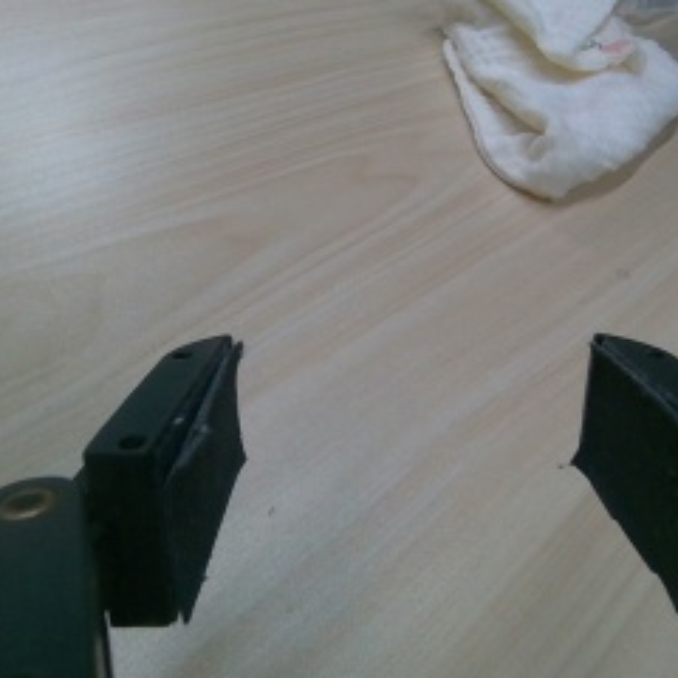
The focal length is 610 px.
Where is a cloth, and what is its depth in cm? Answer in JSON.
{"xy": [563, 120], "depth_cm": 26.6}
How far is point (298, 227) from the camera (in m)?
0.224
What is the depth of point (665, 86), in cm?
31.7
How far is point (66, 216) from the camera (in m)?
0.203
